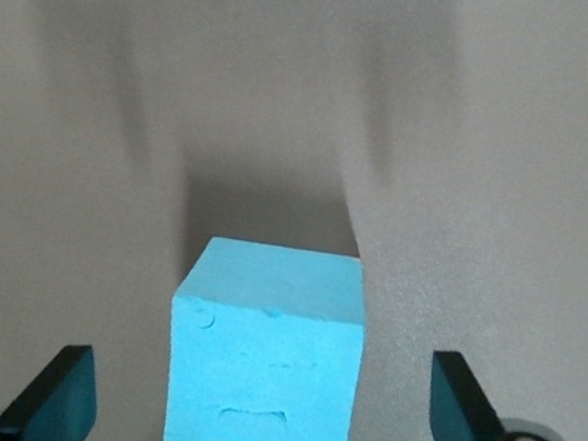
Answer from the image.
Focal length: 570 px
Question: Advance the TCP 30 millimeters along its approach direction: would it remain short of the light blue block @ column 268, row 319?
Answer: No.

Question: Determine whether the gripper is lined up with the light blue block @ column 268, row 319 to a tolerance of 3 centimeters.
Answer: Yes.

